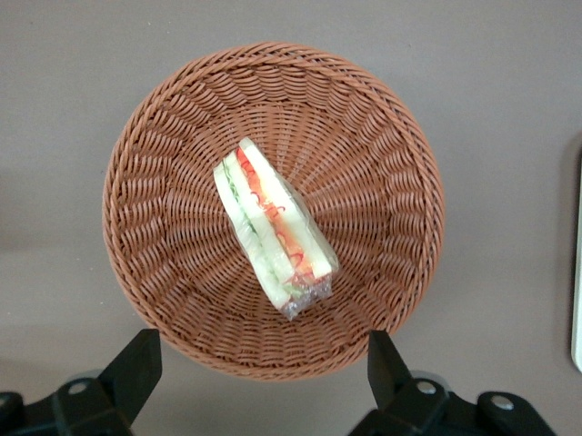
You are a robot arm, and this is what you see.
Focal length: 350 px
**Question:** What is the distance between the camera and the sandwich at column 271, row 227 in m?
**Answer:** Approximately 0.255 m.

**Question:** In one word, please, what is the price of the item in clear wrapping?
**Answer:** Unknown

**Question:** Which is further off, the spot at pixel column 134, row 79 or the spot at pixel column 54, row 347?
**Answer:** The spot at pixel column 54, row 347.

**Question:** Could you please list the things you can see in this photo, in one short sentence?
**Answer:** I can see a wrapped sandwich, a round woven basket, two black gripper fingers, part of a white object and a grey surface.

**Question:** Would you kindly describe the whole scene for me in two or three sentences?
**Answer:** A round, brown woven basket sits on a plain grey surface, viewed from above, with a sandwich in clear wrapping lying inside it. Two black gripper fingers reach in from the bottom corners of the photo. The edge of a white object is just visible on the right.

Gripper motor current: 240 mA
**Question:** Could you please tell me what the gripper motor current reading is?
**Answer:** It is 240 mA.

